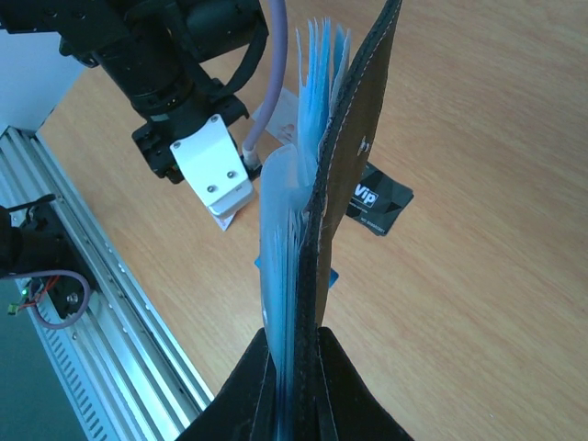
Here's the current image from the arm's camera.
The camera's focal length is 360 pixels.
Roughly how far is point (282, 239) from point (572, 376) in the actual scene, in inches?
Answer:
About 12.3 inches
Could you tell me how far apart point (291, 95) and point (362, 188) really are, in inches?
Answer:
About 6.0 inches
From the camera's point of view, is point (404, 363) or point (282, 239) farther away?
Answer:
Point (404, 363)
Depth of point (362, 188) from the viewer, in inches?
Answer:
About 14.7 inches
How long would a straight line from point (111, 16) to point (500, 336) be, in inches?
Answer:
About 14.4 inches
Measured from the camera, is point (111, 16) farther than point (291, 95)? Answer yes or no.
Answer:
No
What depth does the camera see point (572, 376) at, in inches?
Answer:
About 10.8 inches
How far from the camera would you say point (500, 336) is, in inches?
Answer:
About 11.7 inches
